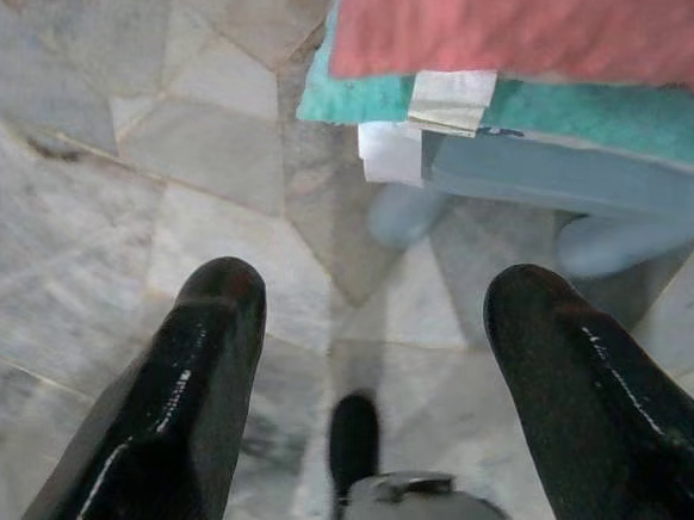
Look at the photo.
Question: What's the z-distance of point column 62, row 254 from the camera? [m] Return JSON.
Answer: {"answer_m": 0.709}

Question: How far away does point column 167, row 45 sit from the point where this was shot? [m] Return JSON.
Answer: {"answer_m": 0.742}

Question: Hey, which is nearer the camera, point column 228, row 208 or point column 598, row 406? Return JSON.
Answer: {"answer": "point column 598, row 406"}

